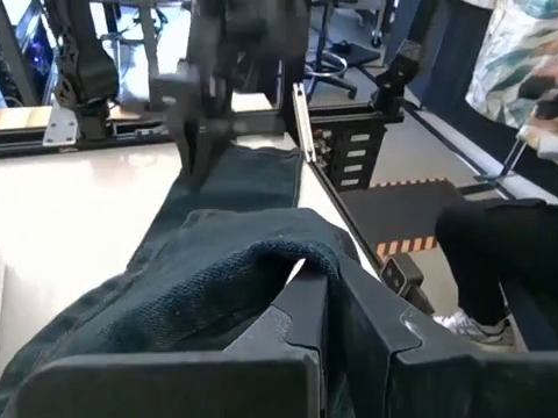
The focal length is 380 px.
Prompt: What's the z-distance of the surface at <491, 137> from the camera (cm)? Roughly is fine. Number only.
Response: 214

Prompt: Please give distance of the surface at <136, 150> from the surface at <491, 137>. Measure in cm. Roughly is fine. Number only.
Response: 210

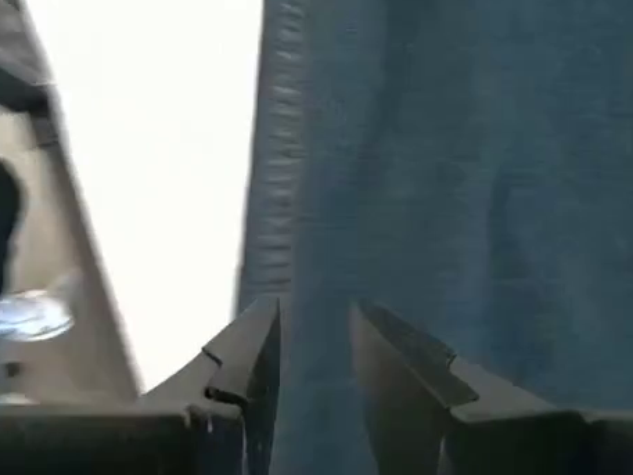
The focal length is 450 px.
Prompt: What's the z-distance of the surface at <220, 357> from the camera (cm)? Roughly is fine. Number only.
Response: 7

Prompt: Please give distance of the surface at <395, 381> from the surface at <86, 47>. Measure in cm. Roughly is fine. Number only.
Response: 26

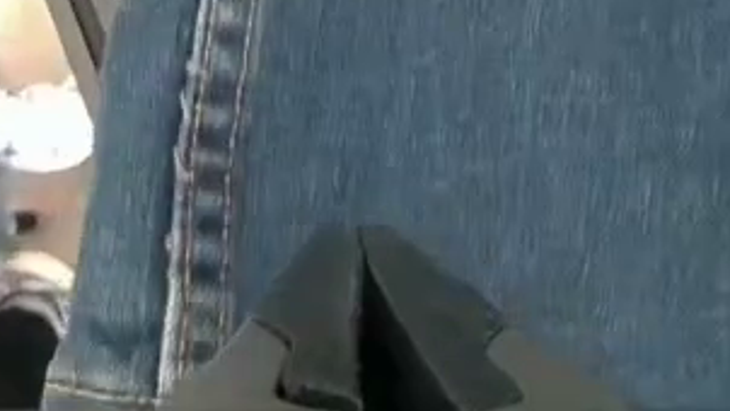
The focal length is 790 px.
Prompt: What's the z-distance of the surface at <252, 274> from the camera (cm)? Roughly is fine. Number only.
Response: 13

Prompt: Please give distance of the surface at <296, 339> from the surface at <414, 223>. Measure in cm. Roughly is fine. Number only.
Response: 6

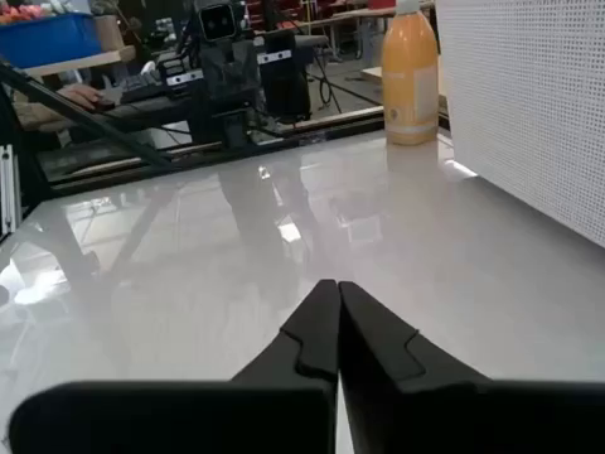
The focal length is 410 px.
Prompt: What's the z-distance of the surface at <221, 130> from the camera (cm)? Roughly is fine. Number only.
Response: 75

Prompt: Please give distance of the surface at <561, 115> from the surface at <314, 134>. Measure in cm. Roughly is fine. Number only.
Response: 48

